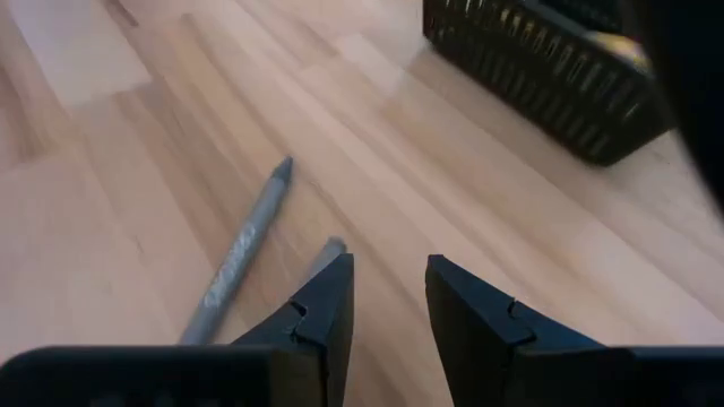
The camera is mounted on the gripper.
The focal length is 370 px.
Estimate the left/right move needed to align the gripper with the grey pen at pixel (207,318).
5.9 cm to the left.
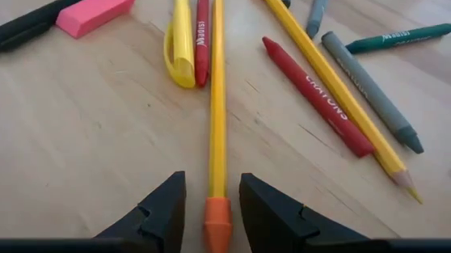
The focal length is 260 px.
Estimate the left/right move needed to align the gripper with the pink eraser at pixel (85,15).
7.3 cm to the left.
